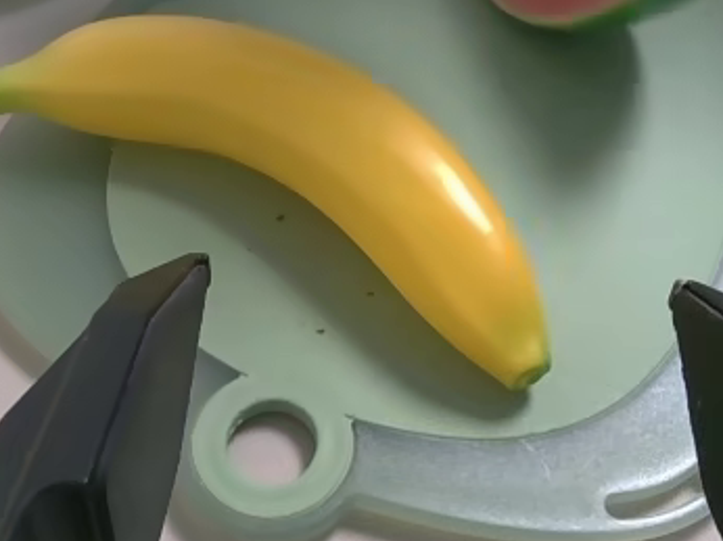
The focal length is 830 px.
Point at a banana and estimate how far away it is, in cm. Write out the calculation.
Location: (235, 92)
Edge pixels: (55, 44), (532, 276)
Apparent span = √((532 − 55)² + (276 − 44)²) = 530 px
Actual span ≈ 13.1 cm
Distance = focal length × actual span / apparent span = 830 × 13.1 / 530 = 20.5 cm
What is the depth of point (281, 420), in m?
0.181
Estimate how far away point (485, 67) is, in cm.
25.5
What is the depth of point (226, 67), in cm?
20.3
